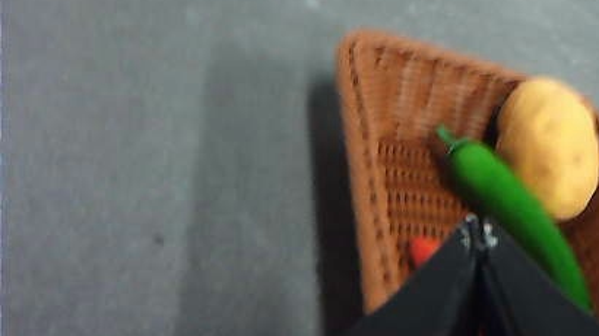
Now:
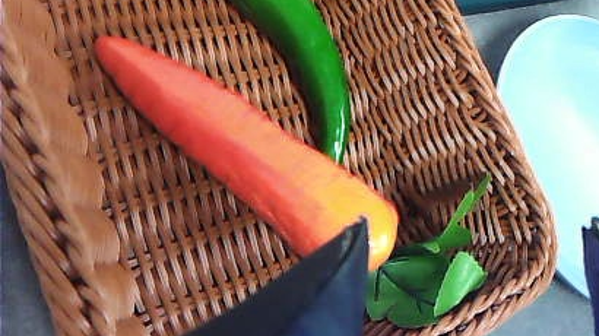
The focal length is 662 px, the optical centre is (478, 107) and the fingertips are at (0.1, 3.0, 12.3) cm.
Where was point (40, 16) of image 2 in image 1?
[387, 225]
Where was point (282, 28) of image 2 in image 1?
[542, 255]
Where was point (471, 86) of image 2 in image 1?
out of view
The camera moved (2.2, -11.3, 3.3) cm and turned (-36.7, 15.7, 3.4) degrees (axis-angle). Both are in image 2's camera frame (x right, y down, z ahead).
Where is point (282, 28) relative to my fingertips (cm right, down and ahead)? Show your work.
Match in image 1: (542, 255)
Lens distortion: small
Corrected for the turn = (542, 255) rotated by (36.7, -15.7, -3.4) degrees = (346, -191)
Disparity in y = -191 - 28 = -219 px
Pixels from centre = -191 - 107 = -298 px
Depth = (focal length × move down - pixels from centre × move ahead) / disparity = (662 × (-11.3) - (-298) × 3.3) / (-219) = (-7480.6 - (-983.4)) / (-219) = -6497.2 / (-219) = 29.7 cm
Right of the camera = (x - centre x) × depth / focal length = (282 - 478) × 29.7 / 662 = -8.8 cm
Down from the camera = (y - centre y) × depth / focal length = (28 - 107) × 29.7 / 662 = -3.5 cm
From the fingertips = (right, down, depth) - fingertips = (-8.8, -3.5, 29.7) - (0.1, 3.0, 12.3) = (-8.9, -6.5, 17.4) cm
Between the fingers? no
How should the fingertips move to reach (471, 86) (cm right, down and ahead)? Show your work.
Match in image 1: out of view, so can't triangulate
Depth by eye ≈ 32.2 cm
Right of the camera = (x - centre x) × depth / focal length = (471 - 478) × 32.2 / 662 = -0.3 cm
Down from the camera = (y - centre y) × depth / focal length = (86 - 107) × 32.2 / 662 = -1.0 cm
From the fingertips = (right, down, depth) - fingertips = (-0.3, -1.0, 32.2) - (0.1, 3.0, 12.3) = (-0.4, -4.0, 19.9) cm
Between the fingers? no
